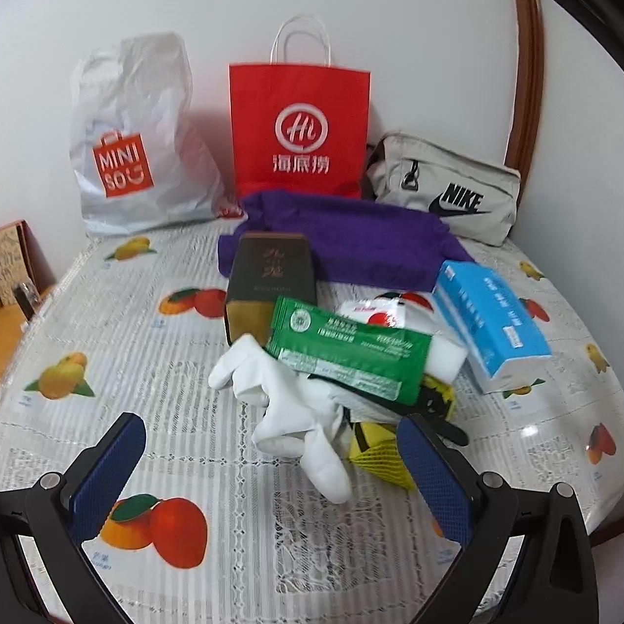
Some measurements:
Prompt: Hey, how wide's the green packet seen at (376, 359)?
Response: The real width of the green packet seen at (376, 359) is roughly 5 cm.

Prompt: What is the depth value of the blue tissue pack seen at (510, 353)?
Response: The z-distance from the camera to the blue tissue pack seen at (510, 353) is 21 cm.

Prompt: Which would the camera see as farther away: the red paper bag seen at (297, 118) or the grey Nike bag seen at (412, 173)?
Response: Looking at the red paper bag seen at (297, 118) and the grey Nike bag seen at (412, 173), the one further back is the grey Nike bag.

